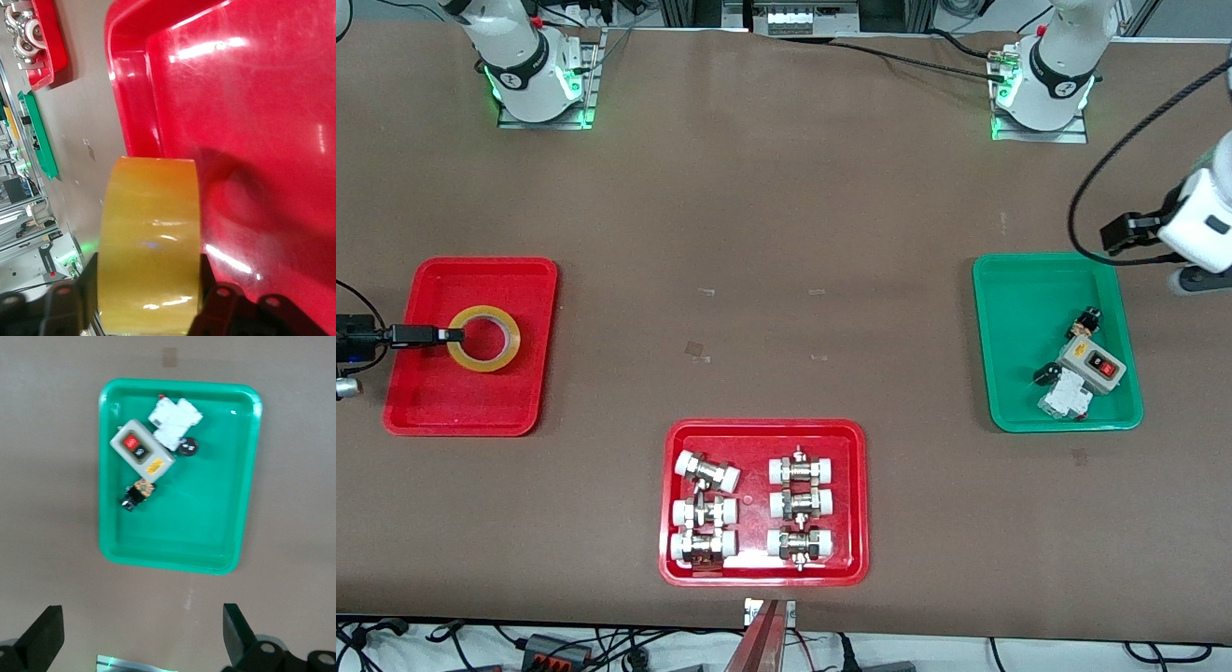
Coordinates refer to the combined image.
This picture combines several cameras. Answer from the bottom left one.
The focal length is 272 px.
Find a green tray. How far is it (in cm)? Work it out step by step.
Position in the image: (246, 487)
Edge pixels: (171, 569), (182, 381)
Span in pixels = √((182 − 171)² + (569 − 381)²) = 188 px
Real span ≈ 33.2 cm
Depth = focal length × real span / span in pixels = 272 × 33.2 / 188 = 48.0 cm
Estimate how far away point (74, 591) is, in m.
0.591
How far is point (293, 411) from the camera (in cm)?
44.0
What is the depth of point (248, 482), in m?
0.453
